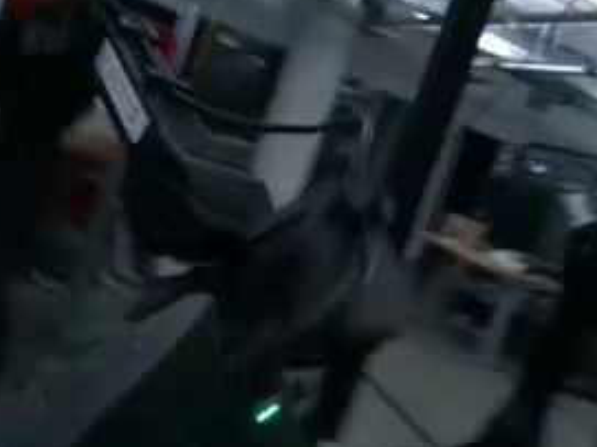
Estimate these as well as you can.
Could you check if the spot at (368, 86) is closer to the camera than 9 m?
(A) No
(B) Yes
B
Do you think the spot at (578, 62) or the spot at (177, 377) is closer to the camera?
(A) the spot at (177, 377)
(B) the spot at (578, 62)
A
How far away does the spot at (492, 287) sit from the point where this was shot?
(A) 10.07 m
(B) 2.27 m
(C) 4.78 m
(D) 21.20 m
C
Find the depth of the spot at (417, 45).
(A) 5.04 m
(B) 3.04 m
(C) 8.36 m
A
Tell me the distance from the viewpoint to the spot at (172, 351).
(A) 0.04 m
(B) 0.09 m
B
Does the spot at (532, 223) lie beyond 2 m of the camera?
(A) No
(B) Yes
B
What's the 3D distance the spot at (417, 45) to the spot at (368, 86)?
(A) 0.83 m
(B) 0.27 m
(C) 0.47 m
C
